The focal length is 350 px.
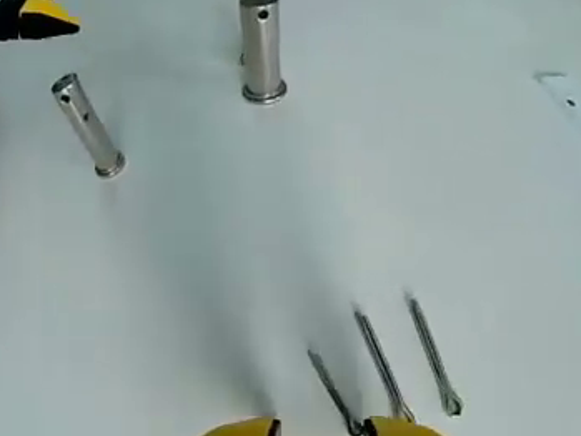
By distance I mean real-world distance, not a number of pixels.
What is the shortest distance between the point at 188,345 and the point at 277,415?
45 mm

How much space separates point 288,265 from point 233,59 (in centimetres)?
15.7

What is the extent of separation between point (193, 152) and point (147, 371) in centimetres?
11.3

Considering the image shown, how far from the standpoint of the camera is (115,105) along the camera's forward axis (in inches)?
8.13

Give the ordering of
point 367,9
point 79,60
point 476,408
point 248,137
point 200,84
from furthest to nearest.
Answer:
point 367,9
point 79,60
point 200,84
point 248,137
point 476,408

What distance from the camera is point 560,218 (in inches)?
6.48

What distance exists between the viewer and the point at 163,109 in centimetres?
20.1

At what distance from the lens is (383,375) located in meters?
0.125

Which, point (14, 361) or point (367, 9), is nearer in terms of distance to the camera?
point (14, 361)

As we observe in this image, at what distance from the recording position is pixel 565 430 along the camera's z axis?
10.6 cm

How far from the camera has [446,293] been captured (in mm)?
142

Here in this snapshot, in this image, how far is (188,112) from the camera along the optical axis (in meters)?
0.199

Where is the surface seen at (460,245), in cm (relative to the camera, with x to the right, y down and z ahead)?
(8.1, 1.1, 15.4)

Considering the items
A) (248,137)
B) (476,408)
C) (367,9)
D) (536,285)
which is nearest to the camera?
(476,408)

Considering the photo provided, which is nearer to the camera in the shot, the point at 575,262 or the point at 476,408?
the point at 476,408

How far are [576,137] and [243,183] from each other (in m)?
0.252

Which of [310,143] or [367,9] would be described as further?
[367,9]

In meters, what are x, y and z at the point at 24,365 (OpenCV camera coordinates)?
(-0.131, 0.065, 0.123)

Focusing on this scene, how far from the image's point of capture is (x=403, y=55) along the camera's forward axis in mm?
233

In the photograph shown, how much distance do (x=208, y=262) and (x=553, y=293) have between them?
172 millimetres

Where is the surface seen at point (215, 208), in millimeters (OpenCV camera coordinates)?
(-35, -5, 164)

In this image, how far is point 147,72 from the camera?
22.3 centimetres

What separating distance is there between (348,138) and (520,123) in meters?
0.131
